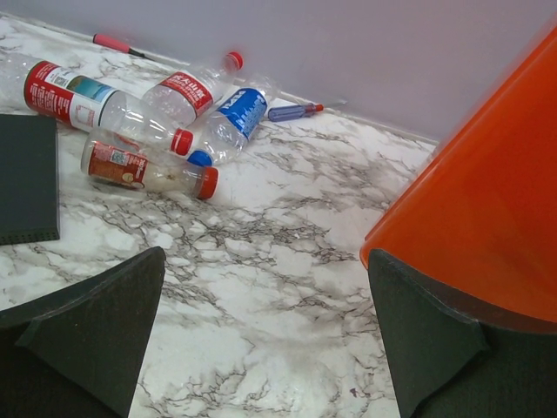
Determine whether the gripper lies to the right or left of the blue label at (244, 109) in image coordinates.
right
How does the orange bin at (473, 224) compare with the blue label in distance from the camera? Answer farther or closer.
closer
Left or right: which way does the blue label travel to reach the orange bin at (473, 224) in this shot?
right
